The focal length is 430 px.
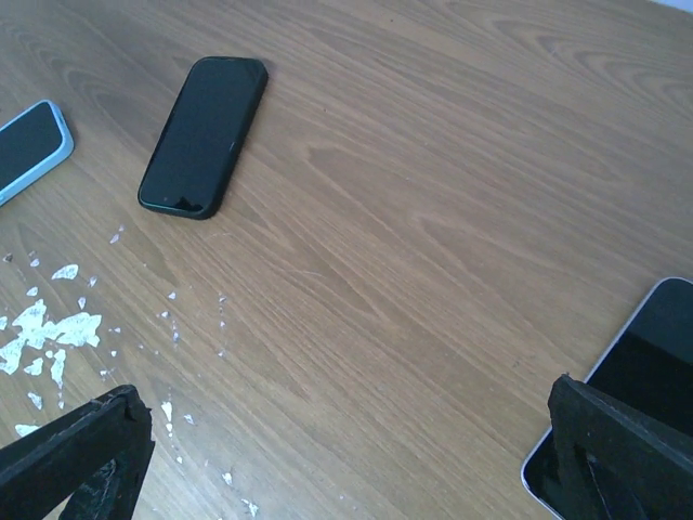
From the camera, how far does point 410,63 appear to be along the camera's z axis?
33.7cm

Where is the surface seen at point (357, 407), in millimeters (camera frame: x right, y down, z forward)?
(6, 92, 267)

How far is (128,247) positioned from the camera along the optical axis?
35.3cm

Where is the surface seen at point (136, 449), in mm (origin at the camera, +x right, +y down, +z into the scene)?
(-45, 40, 90)

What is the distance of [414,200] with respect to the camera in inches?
11.82

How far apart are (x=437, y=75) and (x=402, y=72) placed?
2.9 cm

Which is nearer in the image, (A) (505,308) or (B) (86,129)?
(A) (505,308)

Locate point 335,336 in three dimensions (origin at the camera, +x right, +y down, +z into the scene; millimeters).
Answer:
(-9, 50, 285)

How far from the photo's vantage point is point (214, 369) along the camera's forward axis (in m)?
0.299

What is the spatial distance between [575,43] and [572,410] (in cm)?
31.5

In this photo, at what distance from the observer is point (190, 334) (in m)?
0.313

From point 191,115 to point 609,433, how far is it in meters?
0.377

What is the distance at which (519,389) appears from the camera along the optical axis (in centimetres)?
24.7

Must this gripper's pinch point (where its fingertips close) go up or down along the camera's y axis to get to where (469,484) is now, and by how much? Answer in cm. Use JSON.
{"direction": "down", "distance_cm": 9.4}

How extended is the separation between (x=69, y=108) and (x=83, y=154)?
66 mm

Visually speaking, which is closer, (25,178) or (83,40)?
(25,178)

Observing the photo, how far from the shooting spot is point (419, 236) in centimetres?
29.1

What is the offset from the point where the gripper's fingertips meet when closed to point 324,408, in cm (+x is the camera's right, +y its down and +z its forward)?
(-1.6, 6.2, 17.6)

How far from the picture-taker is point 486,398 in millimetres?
250

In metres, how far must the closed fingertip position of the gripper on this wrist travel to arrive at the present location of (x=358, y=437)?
0.182

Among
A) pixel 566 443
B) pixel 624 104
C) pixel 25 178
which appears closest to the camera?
pixel 566 443

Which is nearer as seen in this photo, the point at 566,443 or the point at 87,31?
the point at 566,443

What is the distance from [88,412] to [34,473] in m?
0.017

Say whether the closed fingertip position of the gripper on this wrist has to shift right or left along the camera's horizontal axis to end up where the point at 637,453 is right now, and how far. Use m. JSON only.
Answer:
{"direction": "right", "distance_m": 0.046}

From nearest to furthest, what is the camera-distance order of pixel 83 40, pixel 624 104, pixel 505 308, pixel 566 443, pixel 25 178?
pixel 566 443
pixel 505 308
pixel 624 104
pixel 25 178
pixel 83 40

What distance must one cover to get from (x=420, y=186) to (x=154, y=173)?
0.726 feet

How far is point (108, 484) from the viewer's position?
8.3 centimetres
